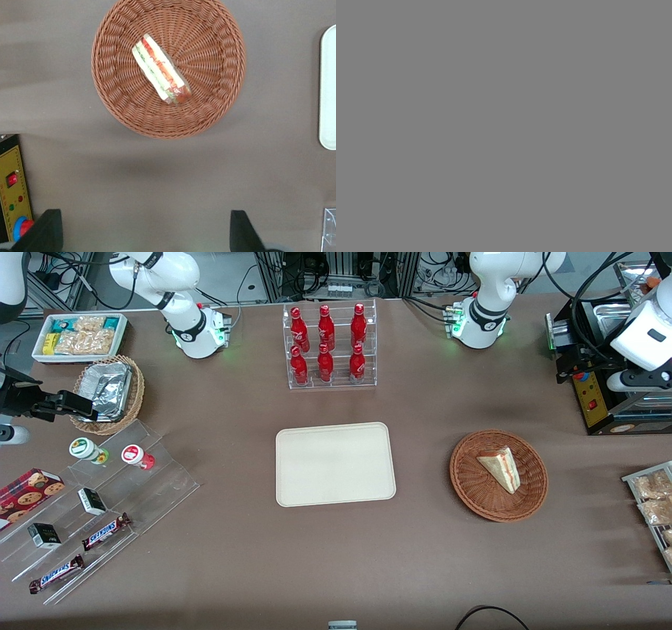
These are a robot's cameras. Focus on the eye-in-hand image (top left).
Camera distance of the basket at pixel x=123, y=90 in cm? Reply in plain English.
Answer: Around 59.6 centimetres.
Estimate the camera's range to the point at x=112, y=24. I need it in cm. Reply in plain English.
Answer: About 53.5 centimetres.
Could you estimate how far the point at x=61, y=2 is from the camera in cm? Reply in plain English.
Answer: Estimated at 56.7 centimetres.
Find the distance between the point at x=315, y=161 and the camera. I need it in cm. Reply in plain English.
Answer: The depth is 63.9 centimetres.
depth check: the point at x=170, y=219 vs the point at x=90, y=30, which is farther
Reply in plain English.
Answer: The point at x=170, y=219 is further away.
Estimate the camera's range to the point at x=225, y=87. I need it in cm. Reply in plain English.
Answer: 56.7 centimetres, roughly.
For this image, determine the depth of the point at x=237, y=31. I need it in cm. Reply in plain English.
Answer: Roughly 51.8 centimetres from the viewpoint.
